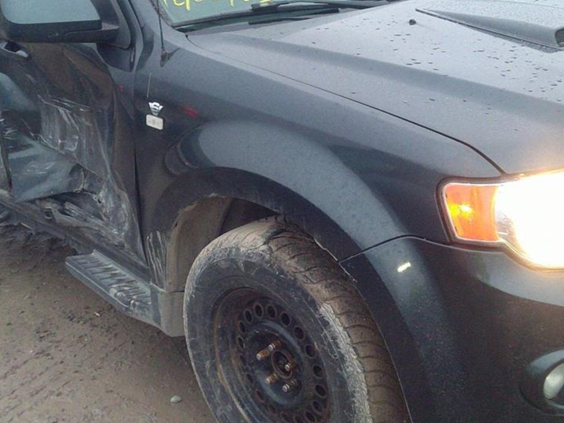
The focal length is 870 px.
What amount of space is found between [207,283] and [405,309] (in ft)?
2.43

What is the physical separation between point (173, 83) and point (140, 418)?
121 cm

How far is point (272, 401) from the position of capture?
8.70ft

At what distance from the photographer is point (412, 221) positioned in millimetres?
2078

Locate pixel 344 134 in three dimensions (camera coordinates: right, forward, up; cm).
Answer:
(16, 219, 19)

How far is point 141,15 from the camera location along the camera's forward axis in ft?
8.93

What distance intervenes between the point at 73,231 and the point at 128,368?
56cm

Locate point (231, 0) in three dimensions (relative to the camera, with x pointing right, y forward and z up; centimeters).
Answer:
(-17, 283, 69)

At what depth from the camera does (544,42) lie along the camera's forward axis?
8.18 ft

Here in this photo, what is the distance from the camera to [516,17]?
8.80ft

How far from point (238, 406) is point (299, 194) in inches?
33.2

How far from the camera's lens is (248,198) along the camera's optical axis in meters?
2.42

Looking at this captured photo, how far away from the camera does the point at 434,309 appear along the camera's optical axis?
2.08 meters

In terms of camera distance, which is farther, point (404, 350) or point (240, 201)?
point (240, 201)

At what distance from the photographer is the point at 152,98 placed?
2662 mm

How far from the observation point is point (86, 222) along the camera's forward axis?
3.22 metres

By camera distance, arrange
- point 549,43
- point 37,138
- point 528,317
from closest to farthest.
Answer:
point 528,317, point 549,43, point 37,138

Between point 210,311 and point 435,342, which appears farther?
point 210,311

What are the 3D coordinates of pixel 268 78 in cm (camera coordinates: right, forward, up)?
(-4, 242, 37)

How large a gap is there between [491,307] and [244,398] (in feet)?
3.30

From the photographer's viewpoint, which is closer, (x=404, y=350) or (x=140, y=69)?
(x=404, y=350)

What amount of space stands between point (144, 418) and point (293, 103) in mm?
1358

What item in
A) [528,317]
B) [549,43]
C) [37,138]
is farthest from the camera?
[37,138]
